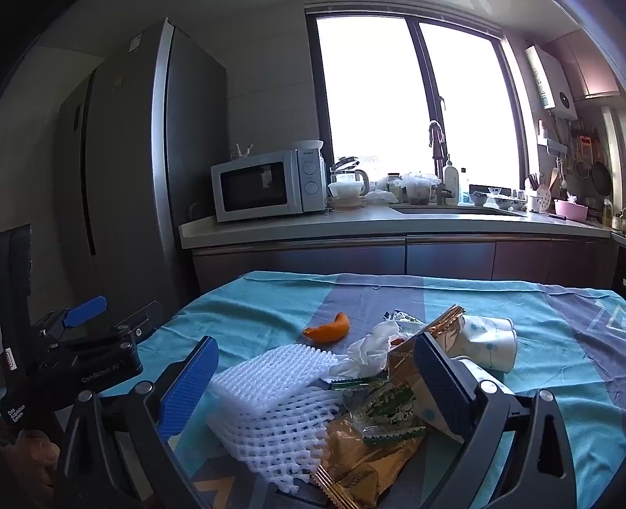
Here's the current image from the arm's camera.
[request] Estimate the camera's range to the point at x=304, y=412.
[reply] 0.176 metres
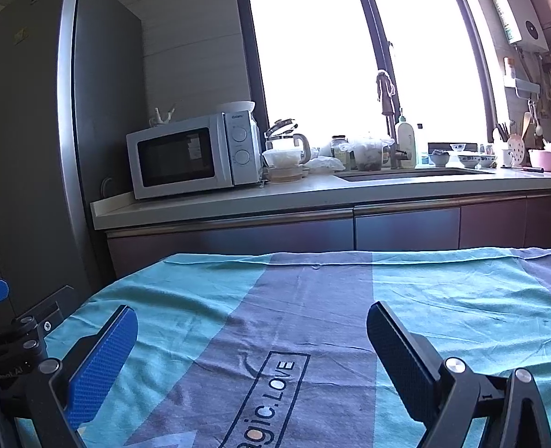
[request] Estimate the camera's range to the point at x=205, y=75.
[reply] 1.152 metres
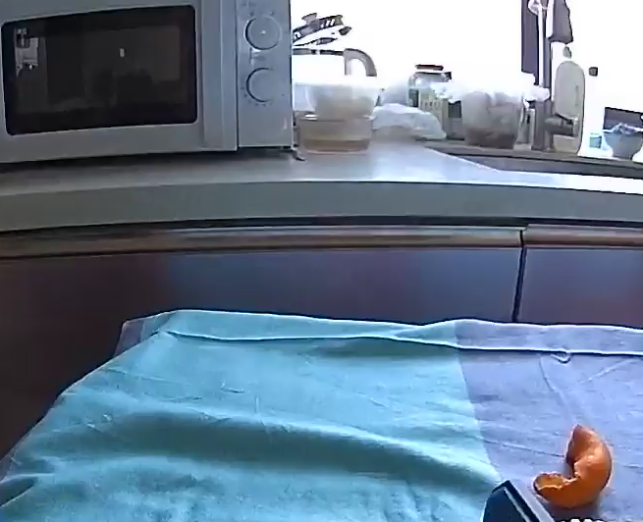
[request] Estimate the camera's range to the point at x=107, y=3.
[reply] 0.740 metres
